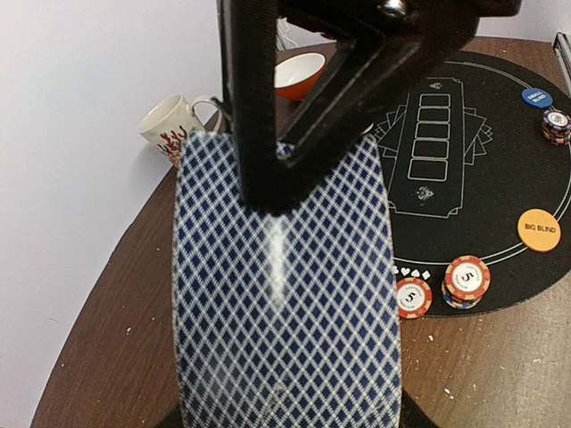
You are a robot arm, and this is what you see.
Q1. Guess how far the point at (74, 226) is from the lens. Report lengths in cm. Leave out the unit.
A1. 44.7

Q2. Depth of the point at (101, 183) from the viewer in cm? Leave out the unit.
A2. 48.0

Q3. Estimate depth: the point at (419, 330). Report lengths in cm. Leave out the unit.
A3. 24.0

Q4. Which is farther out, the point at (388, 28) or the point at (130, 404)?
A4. point at (130, 404)

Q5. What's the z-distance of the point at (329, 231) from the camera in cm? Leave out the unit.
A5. 7.3

